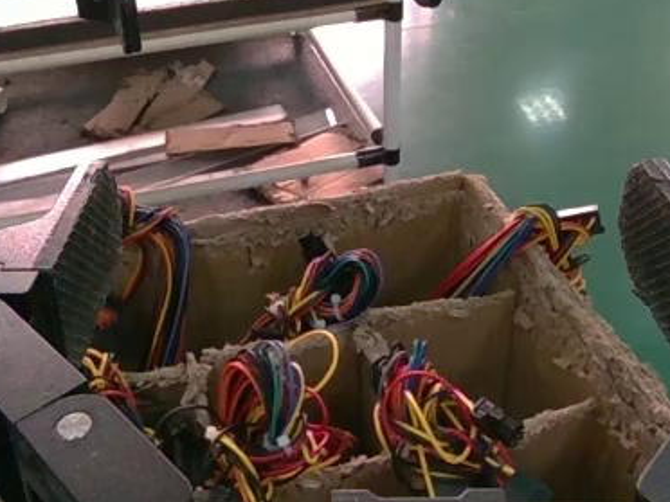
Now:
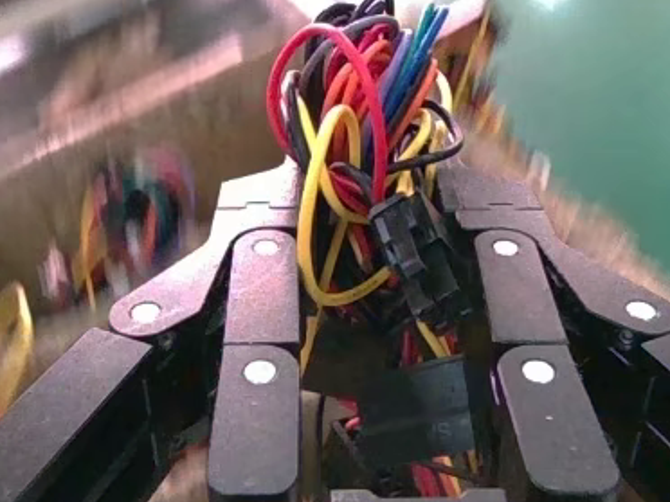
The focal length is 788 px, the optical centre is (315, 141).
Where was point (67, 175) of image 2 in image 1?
[275, 228]
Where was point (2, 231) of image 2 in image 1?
[220, 254]
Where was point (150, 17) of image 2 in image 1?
[204, 56]
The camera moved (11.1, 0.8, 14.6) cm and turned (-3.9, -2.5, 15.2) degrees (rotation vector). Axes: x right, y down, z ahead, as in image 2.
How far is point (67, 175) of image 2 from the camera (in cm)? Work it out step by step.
In image 1: (275, 228)
Lens distortion: small
Without the rotation = (275, 228) rotated by (3.9, 2.5, -15.2) degrees = (326, 177)
Parallax in x = 326 - 67 = 259 px
Pixels from centre = 326 - 315 = 11 px
Depth = (focal length × move right - pixels from centre × move ahead) / parallax = (788 × 11.1 - 11 × 14.6) / 259 = (8746.8 - 160.6) / 259 = 8586.2 / 259 = 33.2 cm
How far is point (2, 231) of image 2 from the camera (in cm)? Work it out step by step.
In image 1: (220, 254)
Lens distortion: small
Without the rotation = (220, 254) rotated by (3.9, 2.5, -15.2) degrees = (280, 216)
Parallax in x = 280 - 2 = 278 px
Pixels from centre = 280 - 315 = -35 px
Depth = (focal length × move right - pixels from centre × move ahead) / parallax = (788 × 11.1 - (-35) × 14.6) / 278 = (8746.8 - (-511)) / 278 = 9257.8 / 278 = 33.3 cm
